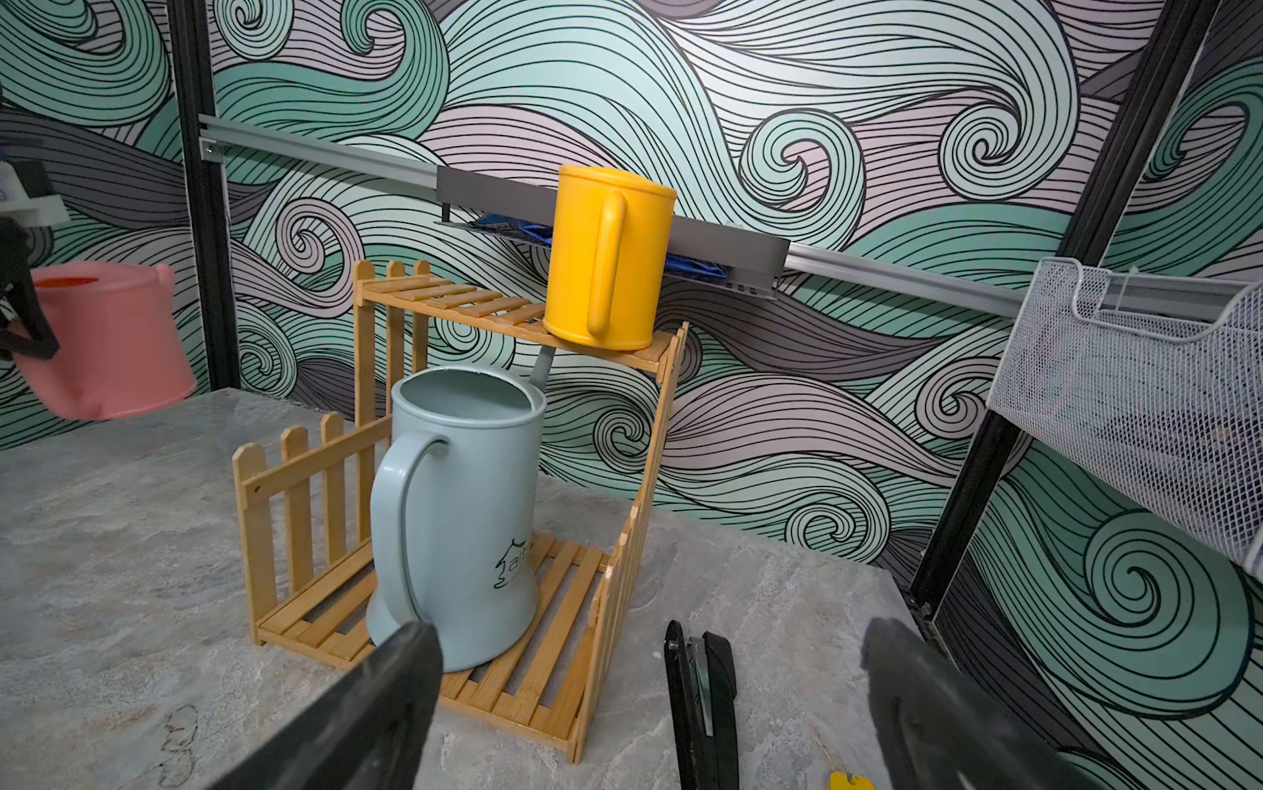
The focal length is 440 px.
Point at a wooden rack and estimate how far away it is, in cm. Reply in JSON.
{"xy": [313, 621], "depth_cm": 38.6}
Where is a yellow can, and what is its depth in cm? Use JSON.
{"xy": [612, 226], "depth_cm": 30.0}
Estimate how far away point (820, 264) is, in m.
0.557
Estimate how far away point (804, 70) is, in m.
0.534
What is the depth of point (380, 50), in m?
0.619
